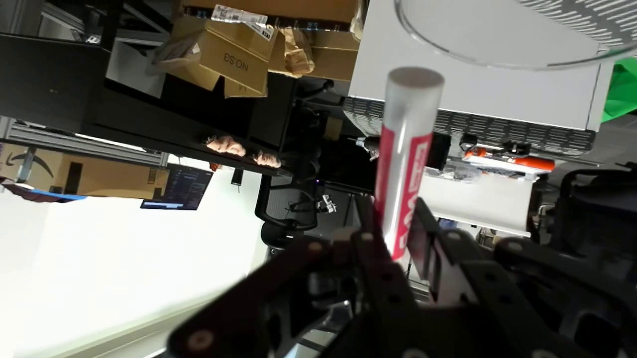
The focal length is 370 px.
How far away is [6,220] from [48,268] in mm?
462

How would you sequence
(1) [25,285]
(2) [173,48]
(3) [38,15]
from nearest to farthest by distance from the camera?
(2) [173,48] < (3) [38,15] < (1) [25,285]

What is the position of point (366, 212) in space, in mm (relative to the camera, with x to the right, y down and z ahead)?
(18, 13, 150)

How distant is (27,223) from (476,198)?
249.4 cm

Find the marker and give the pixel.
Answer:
[405, 163]

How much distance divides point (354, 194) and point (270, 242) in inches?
67.39

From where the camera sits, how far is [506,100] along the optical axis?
0.693 m

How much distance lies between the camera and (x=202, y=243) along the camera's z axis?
145.02 inches

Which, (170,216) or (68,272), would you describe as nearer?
(68,272)

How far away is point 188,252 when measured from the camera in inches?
139.54

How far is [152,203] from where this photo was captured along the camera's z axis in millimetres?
2785

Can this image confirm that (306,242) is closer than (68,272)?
Yes

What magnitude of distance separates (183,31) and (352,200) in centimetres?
333.6

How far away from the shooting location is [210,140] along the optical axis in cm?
126.1

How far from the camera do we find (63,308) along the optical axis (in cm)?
258.0

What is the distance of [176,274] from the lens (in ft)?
11.481

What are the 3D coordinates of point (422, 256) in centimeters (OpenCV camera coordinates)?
(3.8, 2.9, 13.8)

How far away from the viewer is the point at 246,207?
418.8 centimetres
